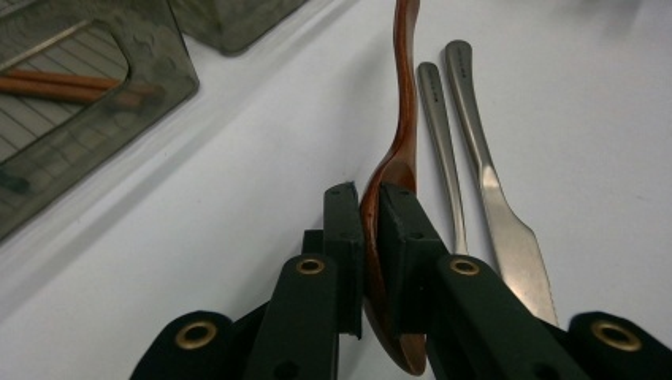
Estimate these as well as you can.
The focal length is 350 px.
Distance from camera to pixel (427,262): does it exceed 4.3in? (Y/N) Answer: N
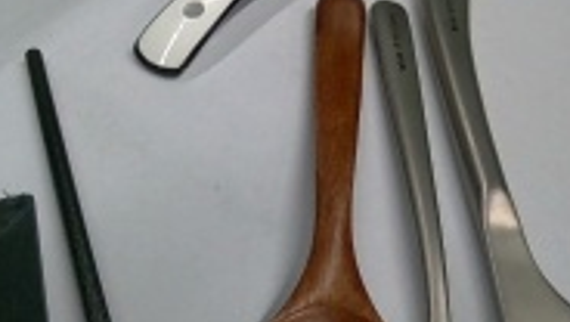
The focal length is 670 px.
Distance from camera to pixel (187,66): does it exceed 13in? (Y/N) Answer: N
